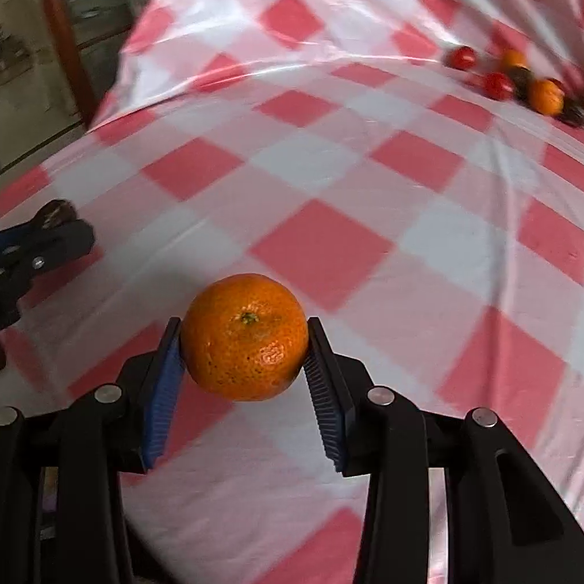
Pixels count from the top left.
need width of the orange at column 242, row 330
Answer: Around 1.5 inches.
